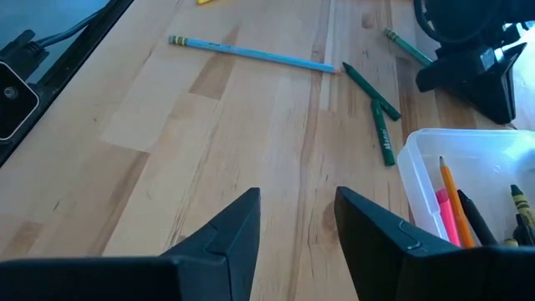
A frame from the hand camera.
(1) Distance from the end of the fingers to the green pencil at (x=390, y=111), please.
Solution: approx. 8.3 inches
(2) Looking at this frame, should the TCP go left to align with the yellow pencil at (x=463, y=226)? Yes or no?
Solution: no
(3) Check the wrist cam and decide if the hand goes up or down to aim at the blue pencil at (x=180, y=41).
Solution: up
